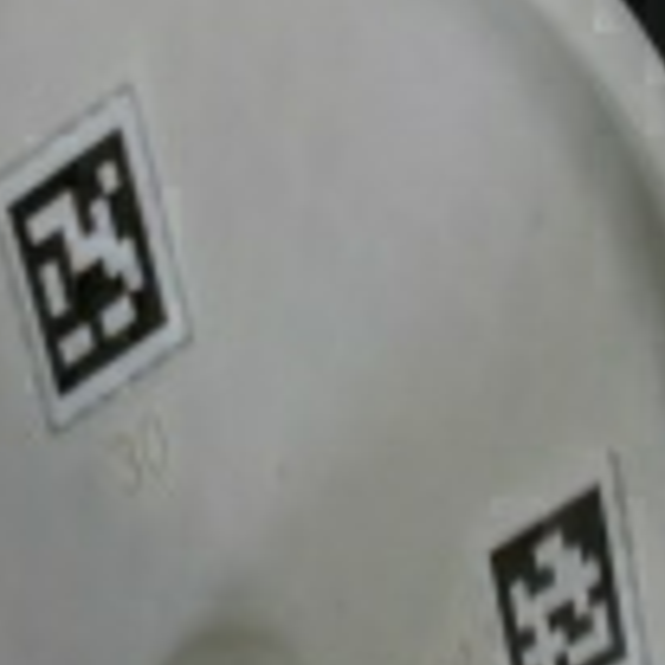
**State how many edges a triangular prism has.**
A triangular prism has nine edges.

**Based on this photo, what's the distance between the spot at column 196, row 597 and the point at column 300, row 203? Give it in mm. Roughly is fine.**
about 42 millimetres

**What's the distance to the spot at column 610, row 448 from the camera position? Give it in mm. Roughly is fine.**
about 182 millimetres

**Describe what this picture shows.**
A blurry close-up of a pale, smooth surface with two black-and-white printed markers on it, one at the left with a faint handwritten number below it and one partly cut off at the lower right.

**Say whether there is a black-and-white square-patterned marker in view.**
Yes, there is.

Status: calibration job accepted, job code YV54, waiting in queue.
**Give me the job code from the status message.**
The job code is YV54.

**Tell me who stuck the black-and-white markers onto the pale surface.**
Can't tell from the photo.

